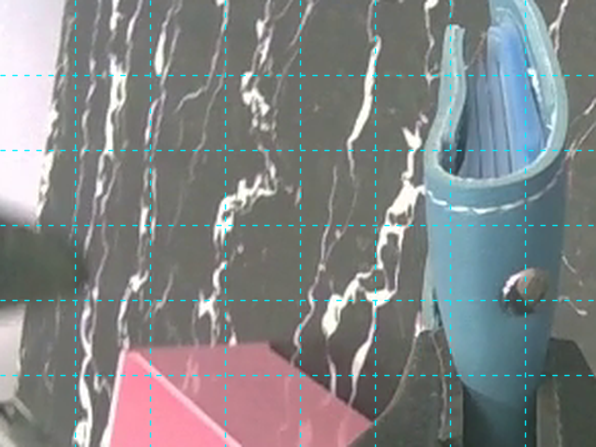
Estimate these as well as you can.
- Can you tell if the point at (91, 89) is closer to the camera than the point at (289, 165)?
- nope
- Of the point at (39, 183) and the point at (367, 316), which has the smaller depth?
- the point at (367, 316)
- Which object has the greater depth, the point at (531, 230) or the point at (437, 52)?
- the point at (437, 52)
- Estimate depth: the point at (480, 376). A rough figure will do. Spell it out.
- eleven centimetres
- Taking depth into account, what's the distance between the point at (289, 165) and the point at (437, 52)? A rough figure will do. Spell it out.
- eleven centimetres
